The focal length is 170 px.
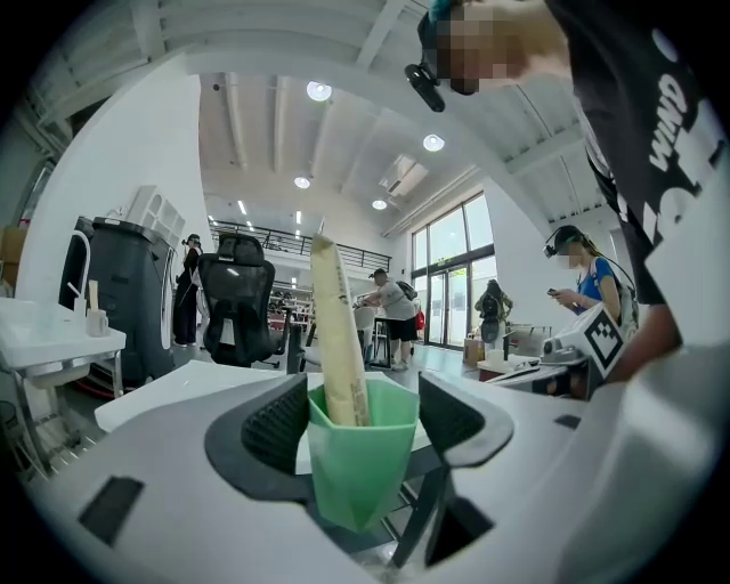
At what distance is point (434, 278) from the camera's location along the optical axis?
5404 mm

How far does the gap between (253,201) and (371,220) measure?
14.845 feet

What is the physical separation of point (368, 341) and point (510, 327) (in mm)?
3040

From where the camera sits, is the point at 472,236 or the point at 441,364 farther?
the point at 472,236

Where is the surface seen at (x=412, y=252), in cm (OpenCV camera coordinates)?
(184.6, -152.2, 633.0)

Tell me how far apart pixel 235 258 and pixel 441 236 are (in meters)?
5.681

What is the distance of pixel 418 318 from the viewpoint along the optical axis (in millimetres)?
5214

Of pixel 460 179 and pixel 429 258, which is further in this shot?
pixel 429 258

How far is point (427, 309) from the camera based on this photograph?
5.444 m

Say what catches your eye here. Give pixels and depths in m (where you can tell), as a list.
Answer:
- beige tube (338, 342): 0.109 m
- green cup (355, 478)

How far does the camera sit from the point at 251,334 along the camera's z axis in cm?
92.7

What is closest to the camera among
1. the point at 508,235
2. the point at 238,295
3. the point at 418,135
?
the point at 238,295

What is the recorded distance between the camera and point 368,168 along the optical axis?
4.803 meters

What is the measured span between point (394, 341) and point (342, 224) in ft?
16.863

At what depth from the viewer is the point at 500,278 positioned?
3.041 metres

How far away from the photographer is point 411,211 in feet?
18.541

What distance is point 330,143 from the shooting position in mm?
4115

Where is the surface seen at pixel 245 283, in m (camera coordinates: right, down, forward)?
(-0.651, -0.051, 0.846)
